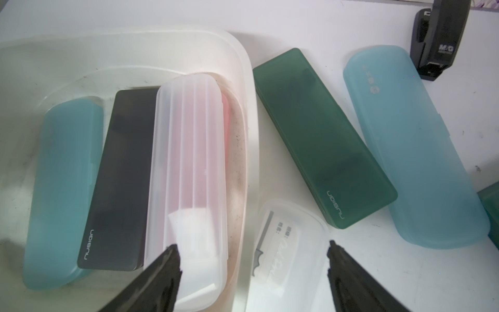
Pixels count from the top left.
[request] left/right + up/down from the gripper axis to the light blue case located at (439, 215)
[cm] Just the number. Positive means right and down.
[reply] [+18.2, +3.6]
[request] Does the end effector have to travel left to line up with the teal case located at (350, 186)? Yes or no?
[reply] No.
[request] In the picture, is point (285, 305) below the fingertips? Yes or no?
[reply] Yes.
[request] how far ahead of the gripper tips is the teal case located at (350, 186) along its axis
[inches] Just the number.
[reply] 3.3
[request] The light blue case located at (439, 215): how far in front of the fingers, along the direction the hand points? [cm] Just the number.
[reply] 6.6
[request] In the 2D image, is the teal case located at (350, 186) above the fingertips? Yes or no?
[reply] Yes.
